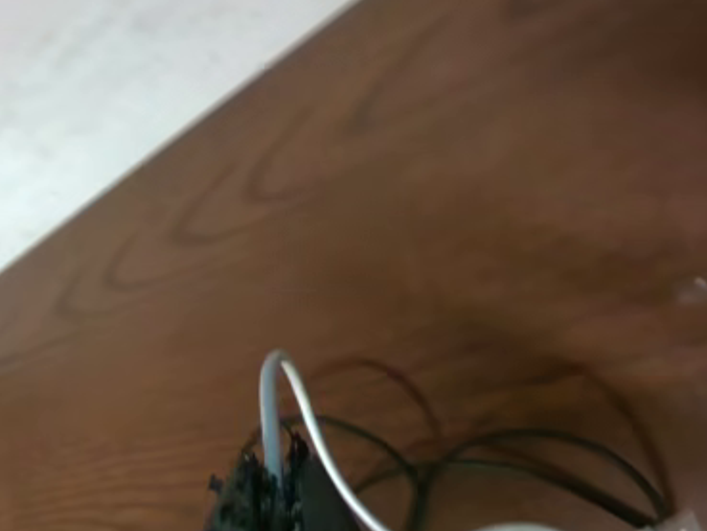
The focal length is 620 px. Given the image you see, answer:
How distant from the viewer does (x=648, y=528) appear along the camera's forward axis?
332 mm

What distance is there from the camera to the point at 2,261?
721mm

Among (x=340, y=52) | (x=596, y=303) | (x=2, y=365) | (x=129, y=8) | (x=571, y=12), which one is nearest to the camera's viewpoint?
(x=596, y=303)

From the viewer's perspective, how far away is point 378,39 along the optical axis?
492 mm

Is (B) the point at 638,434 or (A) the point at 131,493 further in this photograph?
(A) the point at 131,493

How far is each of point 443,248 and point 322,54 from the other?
0.678ft

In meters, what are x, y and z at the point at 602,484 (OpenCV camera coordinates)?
(0.130, 0.116, 0.348)

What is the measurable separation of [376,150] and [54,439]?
0.445 meters

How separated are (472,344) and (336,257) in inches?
4.86

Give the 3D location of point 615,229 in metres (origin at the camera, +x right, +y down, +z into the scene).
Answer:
(0.145, -0.020, 0.374)

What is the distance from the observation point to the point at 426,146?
0.450 metres

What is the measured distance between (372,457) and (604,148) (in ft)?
0.780

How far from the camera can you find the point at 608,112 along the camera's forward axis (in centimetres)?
39.0

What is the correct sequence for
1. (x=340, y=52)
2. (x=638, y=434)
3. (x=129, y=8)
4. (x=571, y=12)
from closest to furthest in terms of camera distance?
1. (x=638, y=434)
2. (x=571, y=12)
3. (x=129, y=8)
4. (x=340, y=52)

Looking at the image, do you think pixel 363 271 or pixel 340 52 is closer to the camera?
pixel 363 271

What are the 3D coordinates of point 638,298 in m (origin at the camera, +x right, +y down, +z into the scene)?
(0.151, 0.018, 0.359)

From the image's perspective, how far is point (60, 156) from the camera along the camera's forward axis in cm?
58.1

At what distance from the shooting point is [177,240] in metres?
0.569

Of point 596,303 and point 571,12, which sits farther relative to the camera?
point 571,12

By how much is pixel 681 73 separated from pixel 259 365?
0.332 m

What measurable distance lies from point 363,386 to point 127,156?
1.154 ft

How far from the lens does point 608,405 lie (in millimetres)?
355

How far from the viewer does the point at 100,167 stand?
61.2 cm
